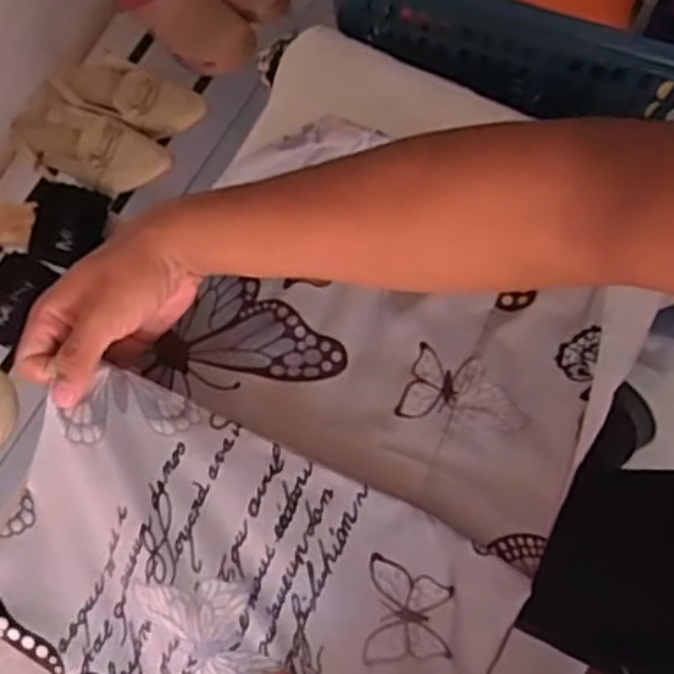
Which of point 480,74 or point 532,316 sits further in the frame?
point 480,74

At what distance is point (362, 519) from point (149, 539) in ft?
0.44

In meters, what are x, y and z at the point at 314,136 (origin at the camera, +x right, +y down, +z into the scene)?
(-0.018, -0.142, 0.621)

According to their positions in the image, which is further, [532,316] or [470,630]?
[532,316]

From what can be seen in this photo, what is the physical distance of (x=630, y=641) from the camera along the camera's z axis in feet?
1.85

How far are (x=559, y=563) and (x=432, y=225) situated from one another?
11.35 inches

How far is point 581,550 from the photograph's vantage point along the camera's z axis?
1.963ft

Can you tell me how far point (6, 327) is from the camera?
3.342ft

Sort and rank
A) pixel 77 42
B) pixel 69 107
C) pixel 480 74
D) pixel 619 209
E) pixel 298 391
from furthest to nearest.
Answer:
pixel 77 42 → pixel 69 107 → pixel 480 74 → pixel 298 391 → pixel 619 209

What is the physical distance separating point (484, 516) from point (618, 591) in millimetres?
119

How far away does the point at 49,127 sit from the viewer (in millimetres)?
1136

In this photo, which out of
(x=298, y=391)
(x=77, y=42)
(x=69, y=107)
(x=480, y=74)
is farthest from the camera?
(x=77, y=42)

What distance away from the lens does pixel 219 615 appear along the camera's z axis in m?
0.49

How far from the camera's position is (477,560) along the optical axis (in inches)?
20.47

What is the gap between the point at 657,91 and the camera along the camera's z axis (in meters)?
0.68

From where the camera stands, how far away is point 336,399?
0.57m

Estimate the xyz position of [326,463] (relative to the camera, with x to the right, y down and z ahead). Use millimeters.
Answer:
(-8, 86, 555)

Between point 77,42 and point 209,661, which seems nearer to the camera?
point 209,661

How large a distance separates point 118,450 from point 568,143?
11.85 inches

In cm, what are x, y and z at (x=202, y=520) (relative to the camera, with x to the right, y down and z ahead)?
(-8.3, 11.4, 50.0)

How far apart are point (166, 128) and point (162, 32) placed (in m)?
0.16

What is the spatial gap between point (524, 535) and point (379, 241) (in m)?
0.22

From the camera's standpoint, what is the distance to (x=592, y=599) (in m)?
0.58
